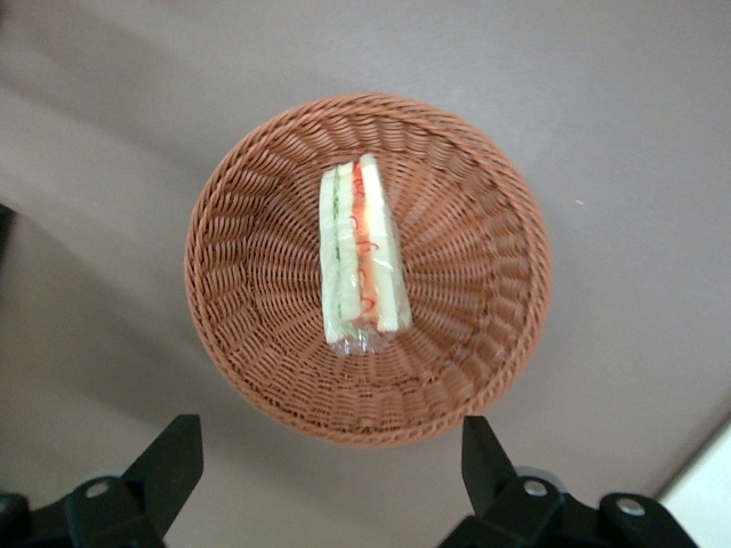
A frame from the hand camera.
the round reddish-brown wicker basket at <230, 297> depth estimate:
15.5 in
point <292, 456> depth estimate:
18.4 in
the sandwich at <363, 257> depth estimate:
11.9 in
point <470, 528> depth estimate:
3.3 in
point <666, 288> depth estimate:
15.5 in
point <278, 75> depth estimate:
14.3 in
